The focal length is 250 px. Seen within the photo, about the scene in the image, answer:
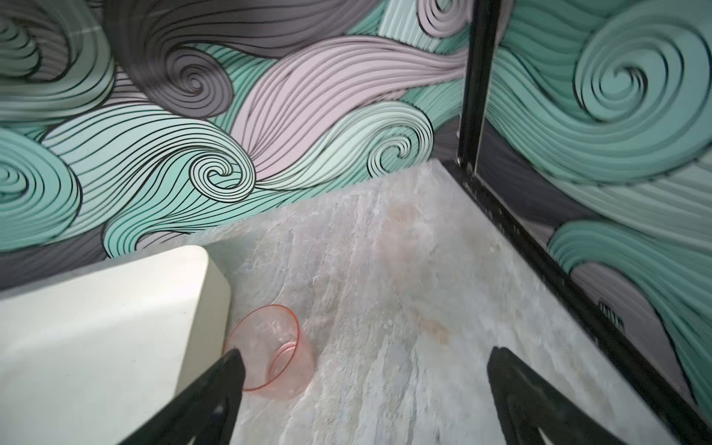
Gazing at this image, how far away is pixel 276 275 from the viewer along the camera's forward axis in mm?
389

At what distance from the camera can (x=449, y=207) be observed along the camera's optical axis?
0.43 metres

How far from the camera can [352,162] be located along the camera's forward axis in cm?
51.0

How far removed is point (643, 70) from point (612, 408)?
29.2 centimetres

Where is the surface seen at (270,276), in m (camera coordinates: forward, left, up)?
(0.389, 0.147, -0.083)

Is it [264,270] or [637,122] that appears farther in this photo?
[264,270]

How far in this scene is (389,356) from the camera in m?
0.28

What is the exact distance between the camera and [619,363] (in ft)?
0.82

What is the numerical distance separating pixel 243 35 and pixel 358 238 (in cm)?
32.5

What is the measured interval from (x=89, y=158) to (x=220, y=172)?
0.607 feet

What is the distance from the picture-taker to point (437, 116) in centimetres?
49.2

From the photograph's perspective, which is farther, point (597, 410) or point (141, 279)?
point (141, 279)

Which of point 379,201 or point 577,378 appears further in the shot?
point 379,201

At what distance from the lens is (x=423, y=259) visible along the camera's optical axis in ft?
1.20

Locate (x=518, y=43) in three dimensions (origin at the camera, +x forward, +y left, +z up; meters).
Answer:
(0.356, -0.218, 0.235)

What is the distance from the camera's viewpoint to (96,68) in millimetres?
340

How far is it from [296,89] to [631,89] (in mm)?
415
